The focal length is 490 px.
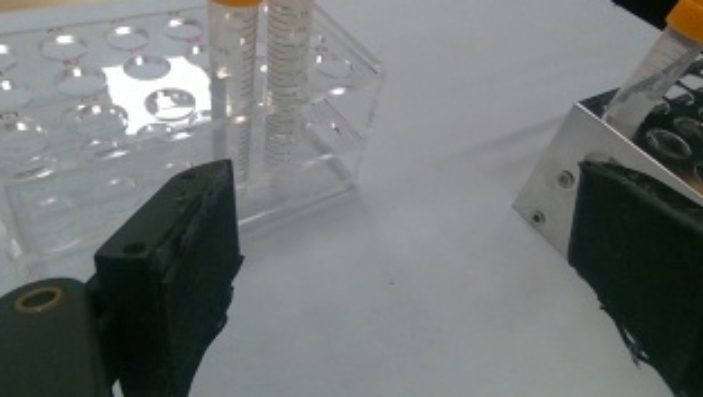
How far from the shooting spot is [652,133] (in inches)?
8.44

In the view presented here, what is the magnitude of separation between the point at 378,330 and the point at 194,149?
106mm

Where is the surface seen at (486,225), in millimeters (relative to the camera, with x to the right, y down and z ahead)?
(72, 14, 260)

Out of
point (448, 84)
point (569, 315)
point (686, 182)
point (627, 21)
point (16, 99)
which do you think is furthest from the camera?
point (627, 21)

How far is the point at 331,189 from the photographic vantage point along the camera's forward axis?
0.836 feet

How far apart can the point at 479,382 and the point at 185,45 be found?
0.18 m

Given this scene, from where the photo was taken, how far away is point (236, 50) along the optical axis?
165 millimetres

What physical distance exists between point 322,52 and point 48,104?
10.8 cm

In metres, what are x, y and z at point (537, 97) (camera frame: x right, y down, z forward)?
(0.137, -0.074, 0.354)

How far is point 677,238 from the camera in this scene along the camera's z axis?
72 millimetres

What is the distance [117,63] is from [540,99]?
0.28 meters

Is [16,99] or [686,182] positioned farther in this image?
[686,182]

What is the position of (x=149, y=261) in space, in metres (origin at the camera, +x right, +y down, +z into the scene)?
(-0.027, 0.008, 0.064)

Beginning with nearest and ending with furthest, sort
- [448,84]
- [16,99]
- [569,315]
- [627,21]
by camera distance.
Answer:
[16,99]
[569,315]
[448,84]
[627,21]

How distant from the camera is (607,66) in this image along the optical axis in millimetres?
409

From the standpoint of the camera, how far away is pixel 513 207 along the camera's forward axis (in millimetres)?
272

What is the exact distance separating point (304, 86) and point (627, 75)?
333 mm

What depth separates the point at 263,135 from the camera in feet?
0.67

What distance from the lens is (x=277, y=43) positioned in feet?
0.58

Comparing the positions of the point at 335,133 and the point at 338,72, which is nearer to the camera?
the point at 338,72

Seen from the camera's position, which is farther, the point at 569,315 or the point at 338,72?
the point at 569,315

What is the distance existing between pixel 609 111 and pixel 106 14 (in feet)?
1.04

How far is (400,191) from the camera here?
0.27 meters
